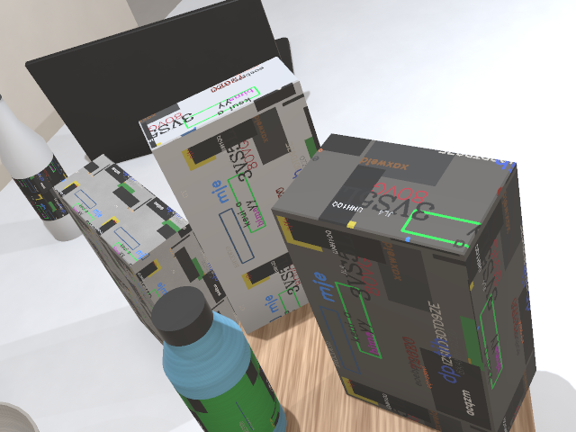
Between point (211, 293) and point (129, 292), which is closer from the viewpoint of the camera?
point (211, 293)

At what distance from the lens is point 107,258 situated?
0.70 m

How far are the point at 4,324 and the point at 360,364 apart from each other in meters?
0.63

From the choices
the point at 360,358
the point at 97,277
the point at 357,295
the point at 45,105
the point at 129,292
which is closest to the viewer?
the point at 357,295

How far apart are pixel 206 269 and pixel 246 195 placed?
20.8 cm

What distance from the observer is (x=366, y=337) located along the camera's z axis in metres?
0.39

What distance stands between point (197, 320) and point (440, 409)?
14.3 cm

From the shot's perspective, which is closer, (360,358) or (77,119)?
(360,358)

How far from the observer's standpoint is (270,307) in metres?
0.51

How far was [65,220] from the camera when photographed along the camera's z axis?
97.0 cm

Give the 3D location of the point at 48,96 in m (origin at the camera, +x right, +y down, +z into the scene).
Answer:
(-0.328, -0.163, 0.991)

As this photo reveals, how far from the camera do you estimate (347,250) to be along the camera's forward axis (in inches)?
13.30

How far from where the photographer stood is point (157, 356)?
2.599ft

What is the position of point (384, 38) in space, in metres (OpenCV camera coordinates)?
(0.153, -0.281, 1.144)

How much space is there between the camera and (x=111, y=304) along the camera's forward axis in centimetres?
87.4

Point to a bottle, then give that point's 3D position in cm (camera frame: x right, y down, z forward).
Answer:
(214, 366), at (-3.9, 8.0, 38.2)

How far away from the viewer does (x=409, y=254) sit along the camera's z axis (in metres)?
0.31

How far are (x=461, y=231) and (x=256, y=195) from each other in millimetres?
173
